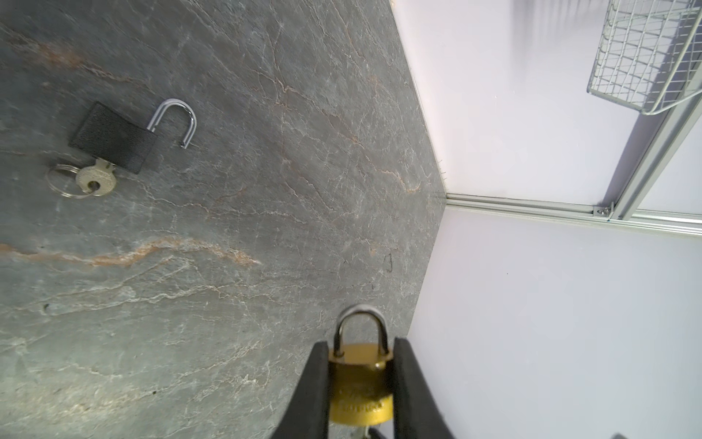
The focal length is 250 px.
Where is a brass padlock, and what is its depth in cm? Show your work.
Location: (359, 361)
Opposite edges: (329, 365), (391, 365)
Size in pixels = 391 − 329 = 62 px
Physical size ≈ 2.1 cm
Depth = focal length × physical size / size in pixels = 250 × 2.1 / 62 = 8.5 cm
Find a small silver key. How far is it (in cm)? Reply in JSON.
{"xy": [96, 179], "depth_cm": 14.8}
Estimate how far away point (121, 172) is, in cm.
16.1
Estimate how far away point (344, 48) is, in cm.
31.4
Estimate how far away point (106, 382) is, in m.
0.168
